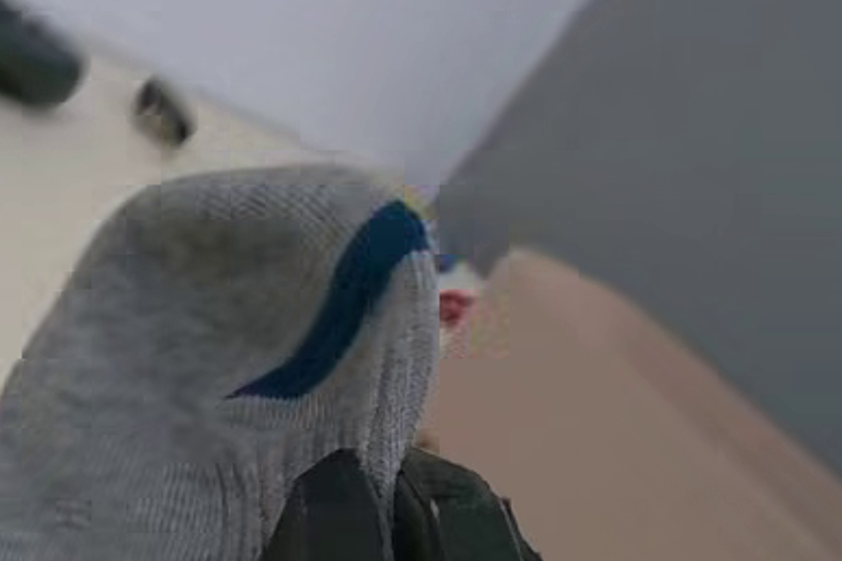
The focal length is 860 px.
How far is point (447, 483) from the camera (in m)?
0.08
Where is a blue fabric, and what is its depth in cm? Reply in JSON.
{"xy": [394, 231], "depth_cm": 10.3}
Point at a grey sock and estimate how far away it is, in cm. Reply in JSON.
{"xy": [240, 333], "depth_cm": 11.5}
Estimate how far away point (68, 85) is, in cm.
43.1
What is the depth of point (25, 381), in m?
0.12
